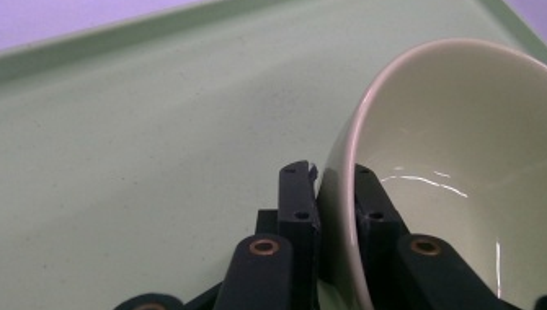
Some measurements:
- the bowl at 495,221–the spot at pixel 332,260 distance: 0.126 m
- the spot at pixel 441,119–the spot at pixel 20,92 distance: 0.168 m
- the spot at pixel 405,93–the spot at pixel 136,211 distance: 0.109 m
